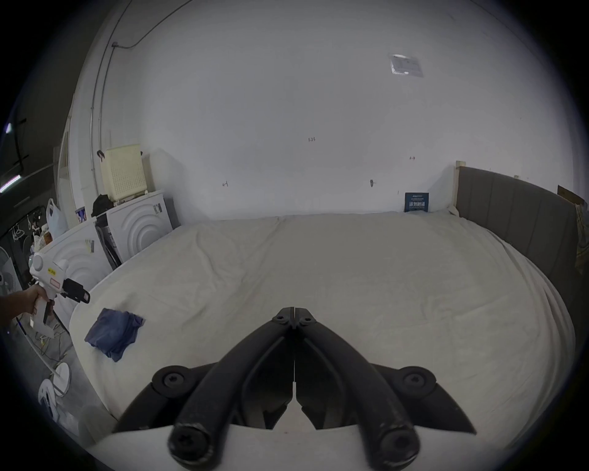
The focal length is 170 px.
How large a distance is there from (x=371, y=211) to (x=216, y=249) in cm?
91.3

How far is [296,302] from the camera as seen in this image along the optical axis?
41.1cm

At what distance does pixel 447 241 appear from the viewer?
1.714 feet

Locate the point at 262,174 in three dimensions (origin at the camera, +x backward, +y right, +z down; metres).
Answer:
(-1.080, -0.209, -0.403)

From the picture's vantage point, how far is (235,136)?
3.300ft

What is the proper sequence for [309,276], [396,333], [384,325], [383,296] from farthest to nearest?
[309,276], [383,296], [384,325], [396,333]

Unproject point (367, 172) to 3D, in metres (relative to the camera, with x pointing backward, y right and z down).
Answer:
(-0.937, 0.436, -0.376)

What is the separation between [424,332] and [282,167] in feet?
3.473

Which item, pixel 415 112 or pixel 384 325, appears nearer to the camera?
pixel 384 325

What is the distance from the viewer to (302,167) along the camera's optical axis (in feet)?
3.316

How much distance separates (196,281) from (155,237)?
38.79 inches

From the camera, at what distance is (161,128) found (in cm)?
106.1

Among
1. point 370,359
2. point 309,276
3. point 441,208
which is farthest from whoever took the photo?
point 441,208

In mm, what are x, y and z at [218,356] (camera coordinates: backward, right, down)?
(-281, -157, 248)

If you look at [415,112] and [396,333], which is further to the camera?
[415,112]

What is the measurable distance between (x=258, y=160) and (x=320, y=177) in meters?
0.412

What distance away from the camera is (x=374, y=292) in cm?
39.8

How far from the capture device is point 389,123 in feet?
2.567

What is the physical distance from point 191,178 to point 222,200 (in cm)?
34.9

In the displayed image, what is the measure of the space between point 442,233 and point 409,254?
279 millimetres

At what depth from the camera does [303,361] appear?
8.0cm

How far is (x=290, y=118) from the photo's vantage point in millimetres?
897

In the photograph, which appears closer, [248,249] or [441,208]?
[248,249]
